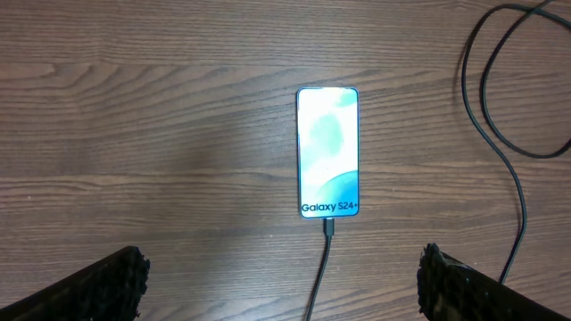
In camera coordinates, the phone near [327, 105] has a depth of 346 mm.
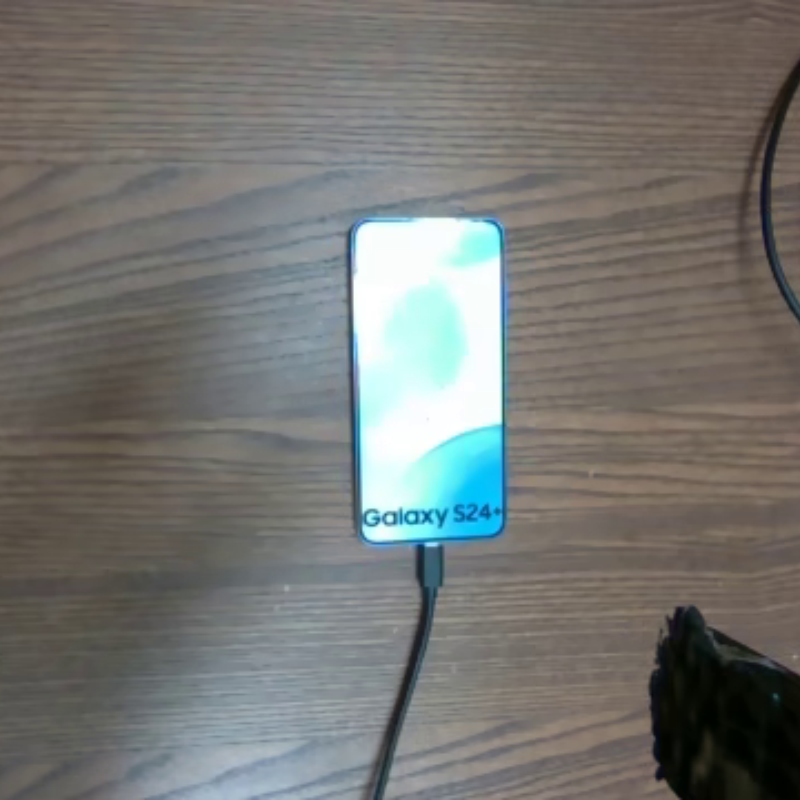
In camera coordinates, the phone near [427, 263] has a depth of 346 mm.
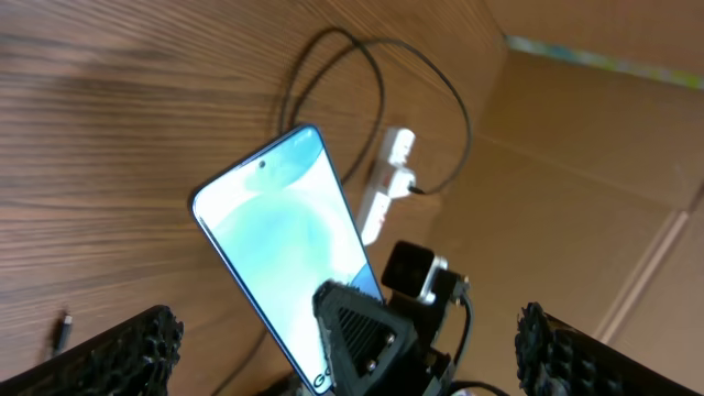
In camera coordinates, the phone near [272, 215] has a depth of 176 mm.
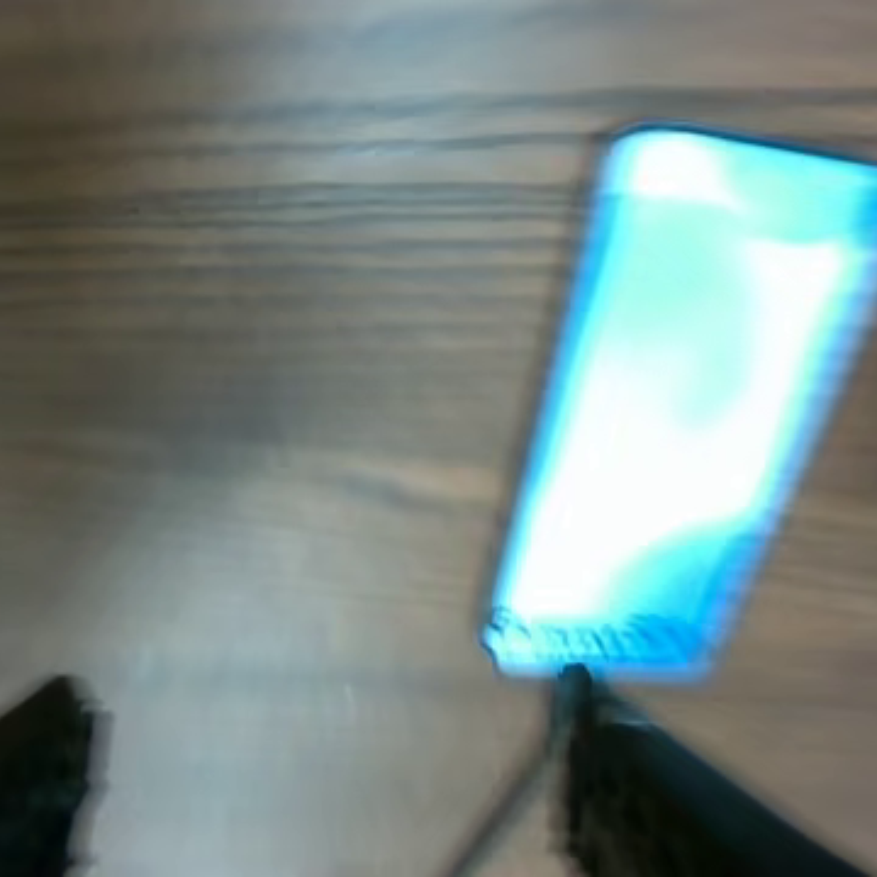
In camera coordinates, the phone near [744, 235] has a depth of 201 mm.
